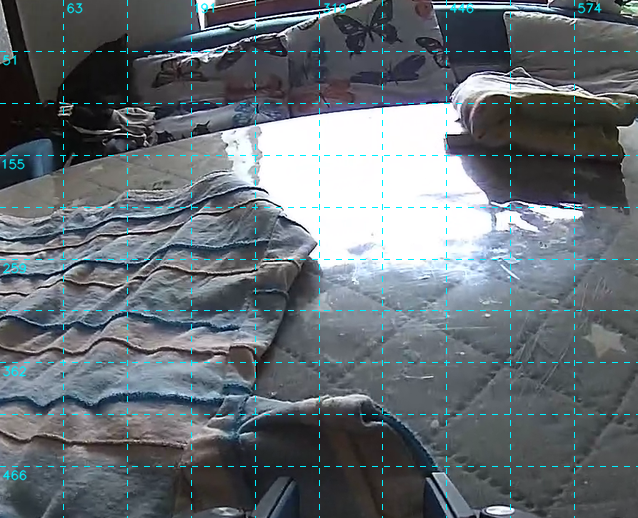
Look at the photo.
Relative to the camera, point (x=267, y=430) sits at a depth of 0.170 m.
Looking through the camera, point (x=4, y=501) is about 0.180 m away.
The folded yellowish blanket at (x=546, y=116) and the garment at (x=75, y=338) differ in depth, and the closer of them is the garment.
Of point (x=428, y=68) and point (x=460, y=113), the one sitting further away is point (x=428, y=68).
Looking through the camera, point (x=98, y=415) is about 0.219 m away.
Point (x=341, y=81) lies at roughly 1.818 m from the camera.
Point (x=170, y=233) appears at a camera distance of 0.373 m.
